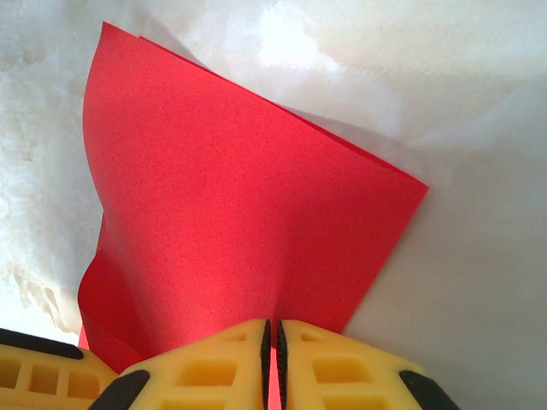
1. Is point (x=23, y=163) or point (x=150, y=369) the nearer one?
point (x=150, y=369)
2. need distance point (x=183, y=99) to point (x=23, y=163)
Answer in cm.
11.6
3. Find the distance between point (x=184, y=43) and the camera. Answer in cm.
9.7
